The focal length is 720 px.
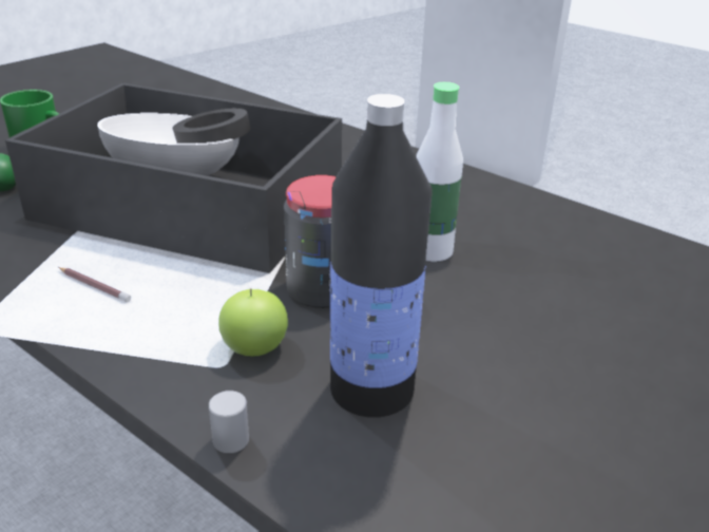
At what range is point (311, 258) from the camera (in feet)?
2.706

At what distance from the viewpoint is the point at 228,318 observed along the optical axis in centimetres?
75.5

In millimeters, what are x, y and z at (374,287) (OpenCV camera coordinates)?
(17, 19, 630)

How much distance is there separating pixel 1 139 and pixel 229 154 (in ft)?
1.627

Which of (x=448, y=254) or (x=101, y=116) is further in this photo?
(x=101, y=116)

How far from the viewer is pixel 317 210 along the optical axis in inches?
31.28

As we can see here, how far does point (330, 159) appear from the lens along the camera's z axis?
1061mm

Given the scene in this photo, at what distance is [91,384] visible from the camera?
2.454 feet

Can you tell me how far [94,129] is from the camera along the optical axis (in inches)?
44.20

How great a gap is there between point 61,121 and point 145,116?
12.2cm

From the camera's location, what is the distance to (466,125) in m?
2.835

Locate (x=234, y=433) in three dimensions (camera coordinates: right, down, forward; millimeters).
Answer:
(-109, 153, 659)

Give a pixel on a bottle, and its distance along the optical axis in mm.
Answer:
(378, 266), 618 mm

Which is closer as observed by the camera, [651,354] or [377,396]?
[377,396]

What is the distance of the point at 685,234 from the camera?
2.470 meters

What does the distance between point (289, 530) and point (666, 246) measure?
0.694 meters

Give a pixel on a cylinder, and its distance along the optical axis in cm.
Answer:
(229,421), 64.9 cm

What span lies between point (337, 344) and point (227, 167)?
0.577 metres
